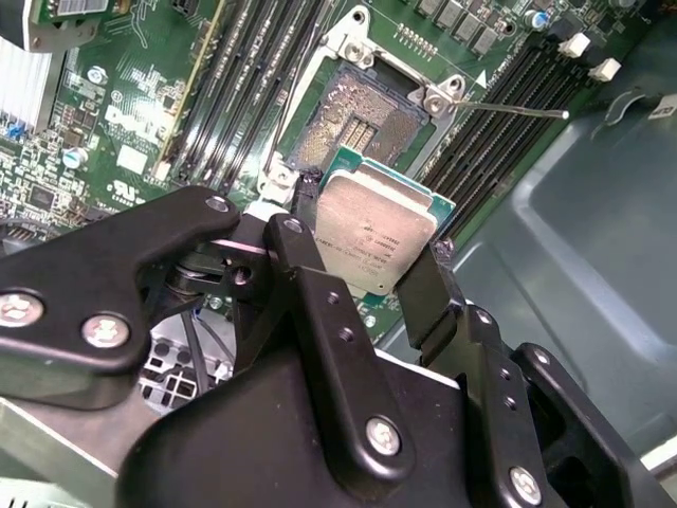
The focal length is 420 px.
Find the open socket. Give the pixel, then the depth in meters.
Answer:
(360, 123), 0.209 meters

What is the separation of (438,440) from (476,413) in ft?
0.038

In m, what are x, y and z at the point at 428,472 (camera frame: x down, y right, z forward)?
(0.037, 0.015, 0.069)

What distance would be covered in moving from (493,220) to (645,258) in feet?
0.298

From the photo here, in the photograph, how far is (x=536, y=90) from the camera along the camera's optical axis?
0.203 meters

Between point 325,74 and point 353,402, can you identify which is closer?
point 353,402

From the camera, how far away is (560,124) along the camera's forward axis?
213 mm

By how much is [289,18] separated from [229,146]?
2.61 inches

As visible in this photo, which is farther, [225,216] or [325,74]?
[325,74]

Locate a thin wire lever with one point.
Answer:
(517, 109)

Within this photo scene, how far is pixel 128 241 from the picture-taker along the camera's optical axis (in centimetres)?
8.1

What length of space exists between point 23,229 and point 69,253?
21.0cm

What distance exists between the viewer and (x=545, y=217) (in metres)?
0.208

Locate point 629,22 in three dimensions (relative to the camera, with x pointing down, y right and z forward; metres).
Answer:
(-0.105, 0.135, 0.191)

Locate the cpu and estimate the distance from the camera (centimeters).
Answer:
(376, 238), 14.9 centimeters

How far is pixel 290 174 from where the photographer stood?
0.715 ft

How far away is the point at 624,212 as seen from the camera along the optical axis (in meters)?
0.170

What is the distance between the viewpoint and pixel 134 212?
0.089 m

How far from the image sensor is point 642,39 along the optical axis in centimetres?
19.5
